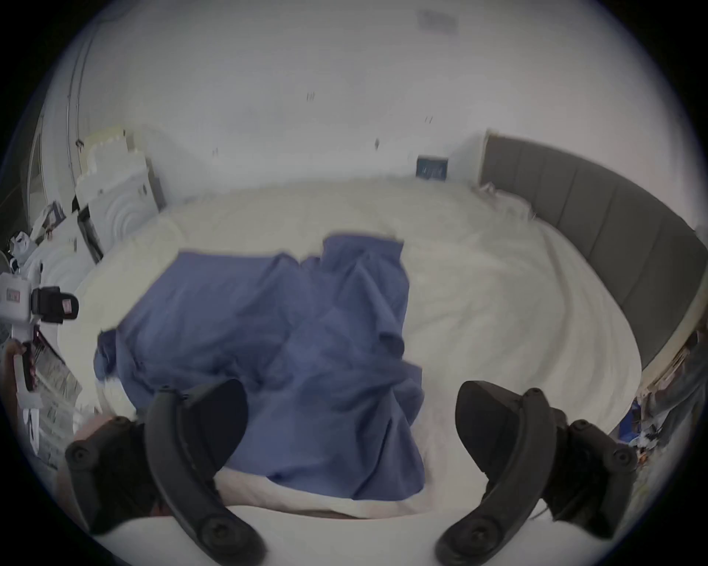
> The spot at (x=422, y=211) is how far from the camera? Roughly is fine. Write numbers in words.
five hundred seventy-eight millimetres
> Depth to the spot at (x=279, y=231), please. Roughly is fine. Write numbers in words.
five hundred twelve millimetres
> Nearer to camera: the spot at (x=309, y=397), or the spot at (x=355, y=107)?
the spot at (x=309, y=397)
